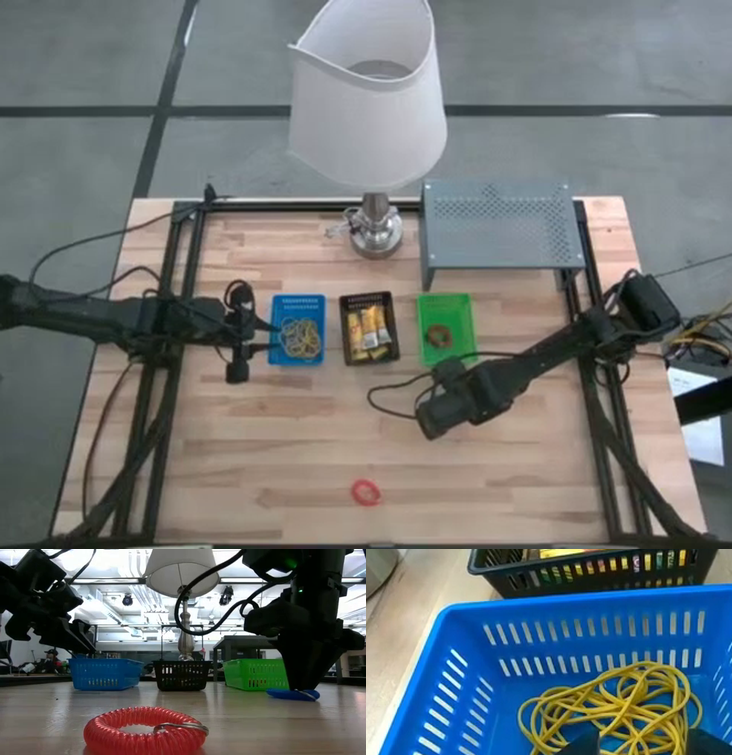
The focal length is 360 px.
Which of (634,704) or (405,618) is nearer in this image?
(634,704)

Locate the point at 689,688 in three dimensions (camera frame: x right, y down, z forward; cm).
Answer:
(7.3, 1.8, 17.7)

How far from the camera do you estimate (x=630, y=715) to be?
178mm

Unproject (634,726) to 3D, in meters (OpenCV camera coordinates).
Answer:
(0.043, 0.038, 0.176)

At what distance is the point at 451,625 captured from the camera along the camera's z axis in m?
0.195

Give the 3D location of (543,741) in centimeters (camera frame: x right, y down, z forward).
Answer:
(-0.2, 4.6, 18.5)

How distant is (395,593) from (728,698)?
274mm

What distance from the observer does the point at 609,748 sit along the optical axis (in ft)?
0.588

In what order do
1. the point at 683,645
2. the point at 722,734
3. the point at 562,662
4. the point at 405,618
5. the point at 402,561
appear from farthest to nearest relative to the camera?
the point at 402,561, the point at 405,618, the point at 562,662, the point at 683,645, the point at 722,734

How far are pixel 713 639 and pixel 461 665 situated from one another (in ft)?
0.435

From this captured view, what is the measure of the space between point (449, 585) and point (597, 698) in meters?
0.178

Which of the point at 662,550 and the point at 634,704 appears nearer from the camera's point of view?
the point at 634,704

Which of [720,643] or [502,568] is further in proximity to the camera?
[502,568]

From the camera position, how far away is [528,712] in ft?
0.682

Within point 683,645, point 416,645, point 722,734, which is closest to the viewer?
point 722,734

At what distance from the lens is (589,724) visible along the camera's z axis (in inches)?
7.58

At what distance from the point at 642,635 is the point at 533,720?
0.241 ft

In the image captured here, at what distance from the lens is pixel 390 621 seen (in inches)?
11.79

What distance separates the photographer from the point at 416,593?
316 millimetres

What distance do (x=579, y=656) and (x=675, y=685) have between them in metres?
0.055

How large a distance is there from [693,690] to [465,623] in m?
0.129

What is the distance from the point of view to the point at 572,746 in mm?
90

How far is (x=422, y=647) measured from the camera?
272 millimetres
